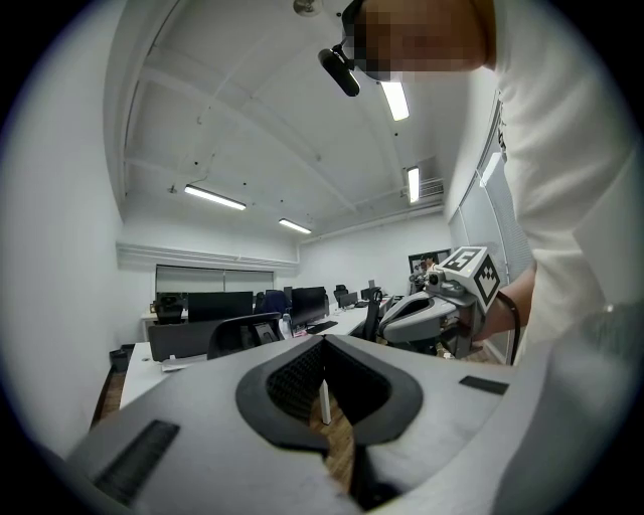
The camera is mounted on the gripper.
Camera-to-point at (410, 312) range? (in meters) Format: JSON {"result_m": 0.22}
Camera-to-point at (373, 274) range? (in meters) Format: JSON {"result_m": 4.67}
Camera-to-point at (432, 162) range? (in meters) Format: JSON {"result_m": 2.95}
